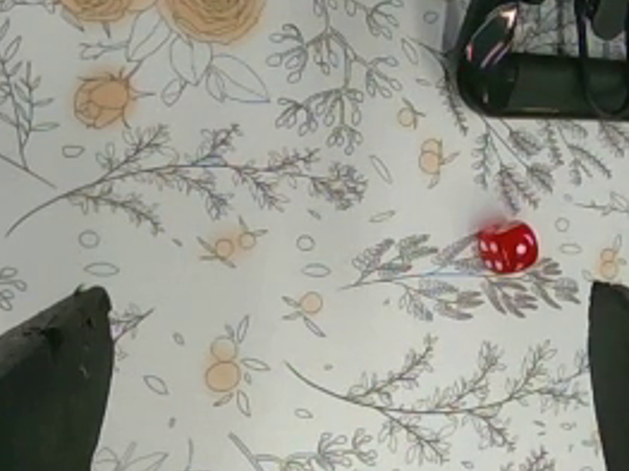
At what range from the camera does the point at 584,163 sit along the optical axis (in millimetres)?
399

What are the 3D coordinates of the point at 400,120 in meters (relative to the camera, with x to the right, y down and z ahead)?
(0.034, -0.045, 0.365)

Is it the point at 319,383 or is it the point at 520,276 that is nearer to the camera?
the point at 319,383

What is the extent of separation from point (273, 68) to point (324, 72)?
0.79 inches

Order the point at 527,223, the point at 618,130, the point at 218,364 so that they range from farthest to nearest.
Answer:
1. the point at 618,130
2. the point at 527,223
3. the point at 218,364

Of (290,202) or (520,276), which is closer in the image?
(290,202)

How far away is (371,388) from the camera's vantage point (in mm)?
368

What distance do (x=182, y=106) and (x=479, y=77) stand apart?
11.3cm

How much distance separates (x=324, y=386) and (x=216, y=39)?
0.136 m

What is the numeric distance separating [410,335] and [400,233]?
0.041m

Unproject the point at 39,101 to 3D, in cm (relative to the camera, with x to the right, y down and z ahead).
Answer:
(-9.2, -4.5, 31.6)

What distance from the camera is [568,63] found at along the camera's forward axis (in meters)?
0.367

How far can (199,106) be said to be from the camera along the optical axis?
1.101 feet

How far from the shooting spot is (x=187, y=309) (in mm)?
339

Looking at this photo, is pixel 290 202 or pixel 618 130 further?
pixel 618 130

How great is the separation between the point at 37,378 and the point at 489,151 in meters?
0.289

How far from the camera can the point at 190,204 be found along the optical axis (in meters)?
0.337

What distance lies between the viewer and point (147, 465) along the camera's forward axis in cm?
33.7

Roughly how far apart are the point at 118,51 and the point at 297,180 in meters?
0.080

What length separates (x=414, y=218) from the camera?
14.57 inches

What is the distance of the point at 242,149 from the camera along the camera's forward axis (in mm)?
342

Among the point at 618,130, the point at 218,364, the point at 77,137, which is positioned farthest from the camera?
the point at 618,130

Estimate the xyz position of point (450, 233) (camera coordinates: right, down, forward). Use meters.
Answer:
(0.055, -0.001, 0.377)
